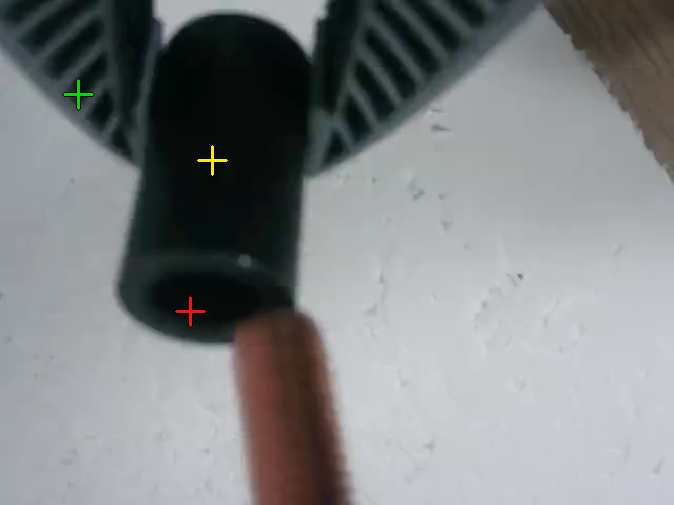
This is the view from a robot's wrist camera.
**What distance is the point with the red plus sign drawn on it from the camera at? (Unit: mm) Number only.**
68

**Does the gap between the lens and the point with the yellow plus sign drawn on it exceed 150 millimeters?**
no

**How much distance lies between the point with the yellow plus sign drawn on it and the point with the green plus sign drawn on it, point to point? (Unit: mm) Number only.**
20

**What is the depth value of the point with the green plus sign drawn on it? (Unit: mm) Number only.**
64

